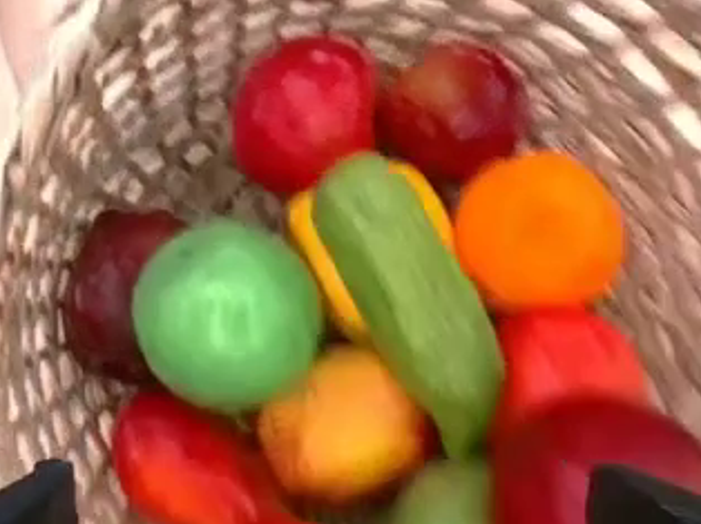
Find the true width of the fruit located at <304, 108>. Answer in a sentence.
Side to side, the width of the fruit located at <304, 108> is about 0.066 m.
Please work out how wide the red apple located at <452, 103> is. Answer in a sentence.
Measured across, the red apple located at <452, 103> comes to 0.058 m.
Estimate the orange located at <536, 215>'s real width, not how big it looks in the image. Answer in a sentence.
The orange located at <536, 215> is approximately 0.068 m in width.
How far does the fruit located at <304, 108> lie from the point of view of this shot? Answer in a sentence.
The camera is separated from the fruit located at <304, 108> by 0.332 m.
